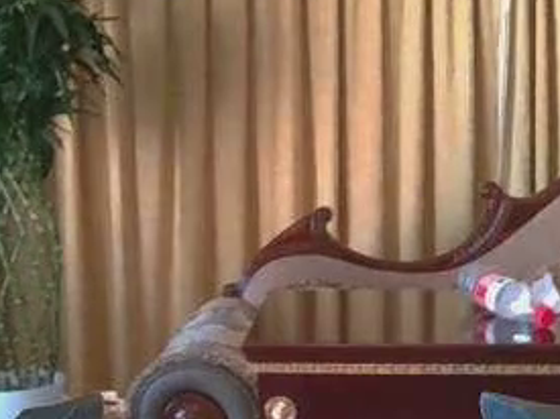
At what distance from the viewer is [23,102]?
2534 millimetres

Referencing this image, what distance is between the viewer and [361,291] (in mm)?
1488

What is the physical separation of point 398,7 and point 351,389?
2333 mm

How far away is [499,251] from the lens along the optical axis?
2.664 meters

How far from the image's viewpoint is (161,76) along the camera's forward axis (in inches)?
127.64

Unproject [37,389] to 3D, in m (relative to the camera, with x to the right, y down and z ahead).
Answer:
(-0.780, 0.580, 2.540)

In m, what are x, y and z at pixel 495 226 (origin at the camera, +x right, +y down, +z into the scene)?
(0.711, 0.058, 2.673)

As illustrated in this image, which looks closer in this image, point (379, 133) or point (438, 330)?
point (438, 330)

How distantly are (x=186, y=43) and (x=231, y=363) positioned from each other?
172.6 centimetres

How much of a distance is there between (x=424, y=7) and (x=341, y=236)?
96.2 centimetres

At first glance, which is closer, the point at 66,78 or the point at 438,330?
the point at 438,330

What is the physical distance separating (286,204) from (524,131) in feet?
3.199

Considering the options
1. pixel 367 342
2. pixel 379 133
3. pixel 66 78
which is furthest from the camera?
pixel 379 133

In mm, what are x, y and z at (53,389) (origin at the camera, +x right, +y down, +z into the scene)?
(-713, 568, 2492)

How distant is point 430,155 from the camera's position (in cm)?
321.9

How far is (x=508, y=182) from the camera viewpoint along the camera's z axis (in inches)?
124.73

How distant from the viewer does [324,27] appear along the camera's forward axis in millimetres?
3195

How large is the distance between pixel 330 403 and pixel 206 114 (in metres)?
2.248

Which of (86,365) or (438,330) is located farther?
(86,365)

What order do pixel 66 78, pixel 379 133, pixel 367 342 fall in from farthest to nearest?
pixel 379 133 > pixel 66 78 > pixel 367 342

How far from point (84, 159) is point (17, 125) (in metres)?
0.711

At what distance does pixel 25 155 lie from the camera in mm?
2608

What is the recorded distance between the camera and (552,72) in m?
3.200
